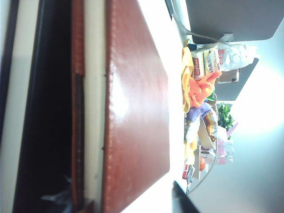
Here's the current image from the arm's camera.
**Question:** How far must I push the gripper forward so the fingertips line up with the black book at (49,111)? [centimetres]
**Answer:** About 2.6 cm

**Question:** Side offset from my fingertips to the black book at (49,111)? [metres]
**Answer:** 0.041 m to the left

